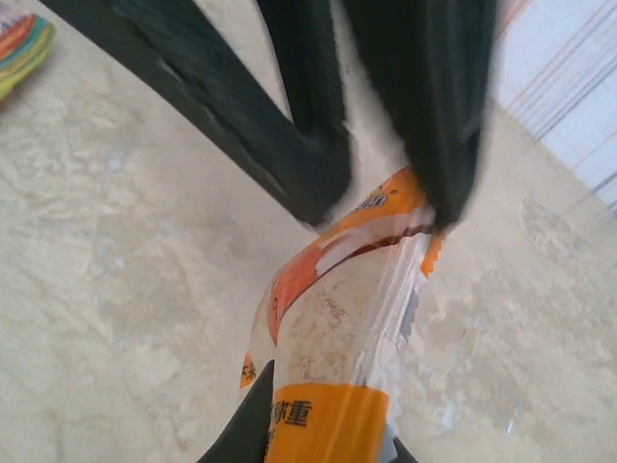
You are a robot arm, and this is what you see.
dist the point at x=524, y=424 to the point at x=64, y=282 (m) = 0.249
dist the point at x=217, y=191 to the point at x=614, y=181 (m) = 0.459
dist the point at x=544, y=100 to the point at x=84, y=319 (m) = 0.541
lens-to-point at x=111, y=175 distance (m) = 0.225
